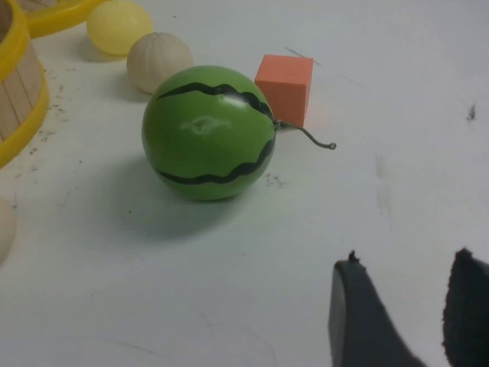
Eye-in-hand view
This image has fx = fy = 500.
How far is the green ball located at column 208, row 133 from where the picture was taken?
24.8 cm
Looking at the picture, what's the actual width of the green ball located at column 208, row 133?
6.9 cm
